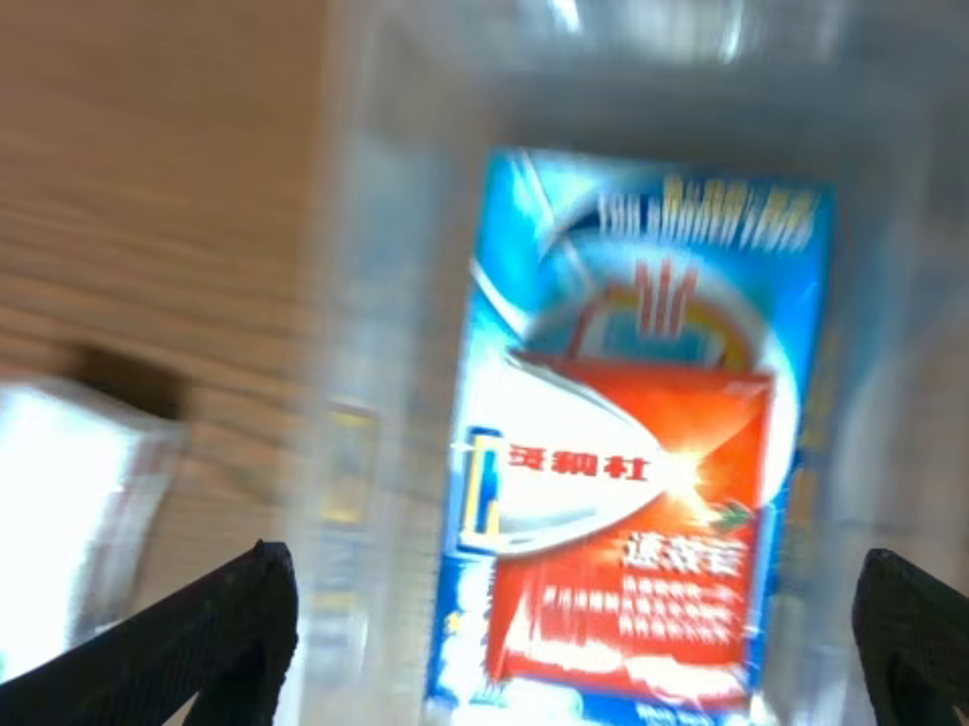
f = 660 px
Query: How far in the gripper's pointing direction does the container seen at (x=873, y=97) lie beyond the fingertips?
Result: 0.165 m along the approach axis.
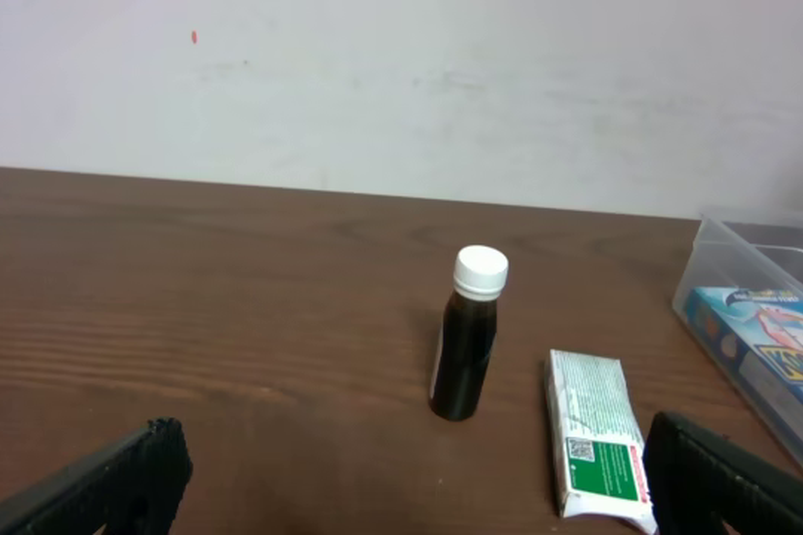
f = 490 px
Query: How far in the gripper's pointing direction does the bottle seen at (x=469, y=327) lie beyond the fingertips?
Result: 0.167 m along the approach axis.
